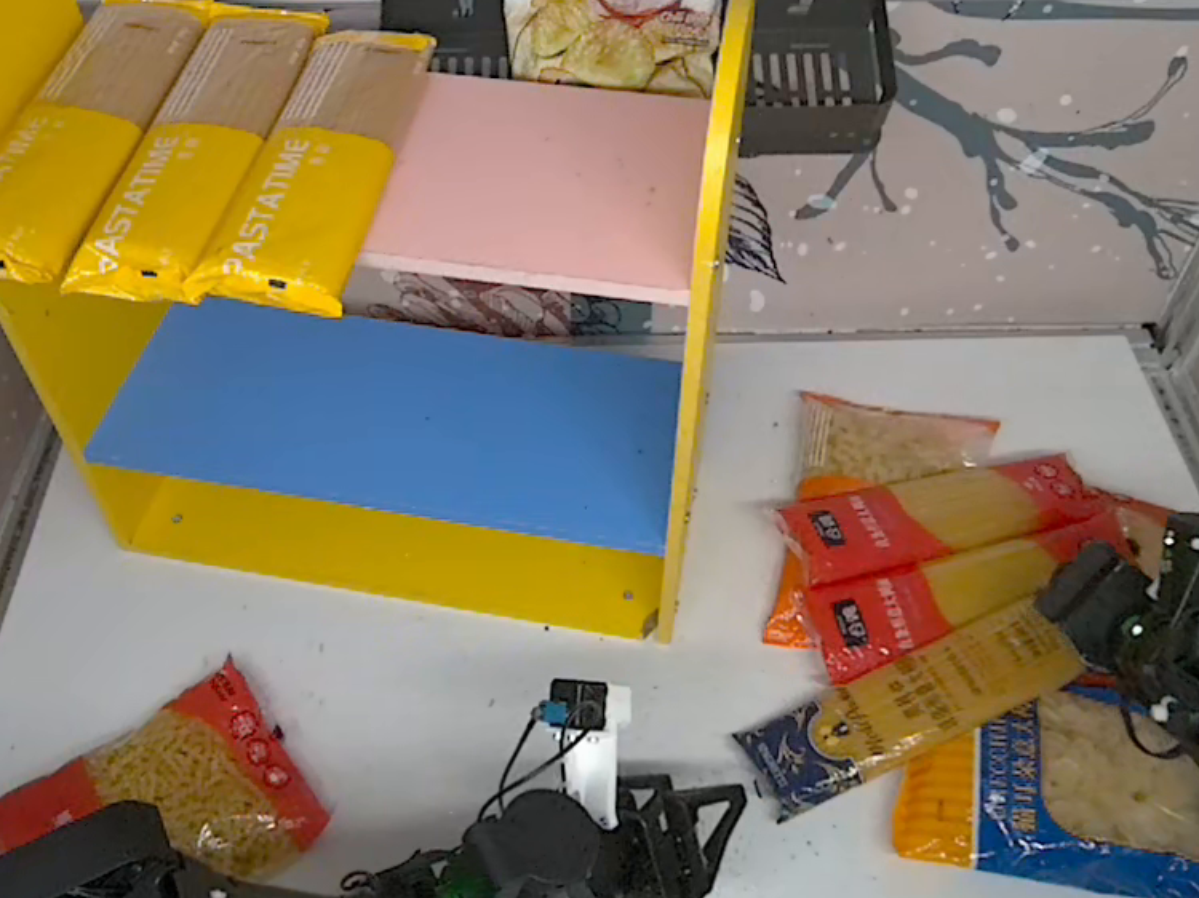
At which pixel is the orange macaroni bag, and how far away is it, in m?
(841, 443), 1.092 m
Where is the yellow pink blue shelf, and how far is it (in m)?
(505, 406), 0.997 m
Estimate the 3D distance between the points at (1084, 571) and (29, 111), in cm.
80.0
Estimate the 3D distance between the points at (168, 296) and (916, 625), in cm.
63.3
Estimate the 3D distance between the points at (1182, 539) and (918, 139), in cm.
51.9
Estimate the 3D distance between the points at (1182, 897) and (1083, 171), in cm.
66.3
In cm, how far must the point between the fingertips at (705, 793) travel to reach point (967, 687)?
23.7
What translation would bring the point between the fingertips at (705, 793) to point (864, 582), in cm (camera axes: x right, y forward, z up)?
15.2, 15.9, 12.8
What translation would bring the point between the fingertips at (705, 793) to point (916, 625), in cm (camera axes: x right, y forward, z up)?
19.1, 14.2, 9.5
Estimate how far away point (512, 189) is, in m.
0.76
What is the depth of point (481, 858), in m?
0.62
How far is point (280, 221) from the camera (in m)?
0.71
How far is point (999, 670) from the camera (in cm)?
90.4
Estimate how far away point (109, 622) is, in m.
1.03
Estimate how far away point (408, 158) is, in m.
0.78
